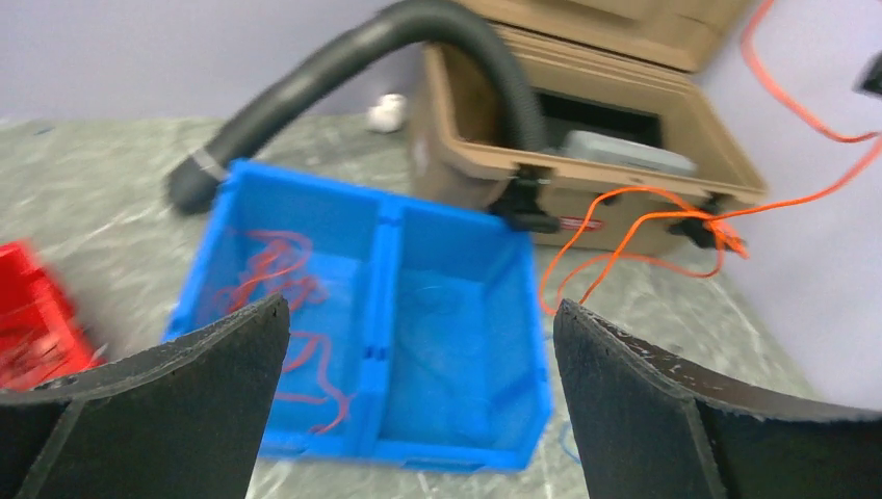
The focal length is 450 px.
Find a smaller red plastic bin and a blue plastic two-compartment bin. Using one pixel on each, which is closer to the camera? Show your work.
Smaller red plastic bin: at (47, 352), depth ≈ 37.4 cm
Blue plastic two-compartment bin: at (420, 265), depth ≈ 53.6 cm
Compare the depths: 37.4 < 53.6
Closer: smaller red plastic bin
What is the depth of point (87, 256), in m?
0.44
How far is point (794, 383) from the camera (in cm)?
64.3
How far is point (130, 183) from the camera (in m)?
0.49
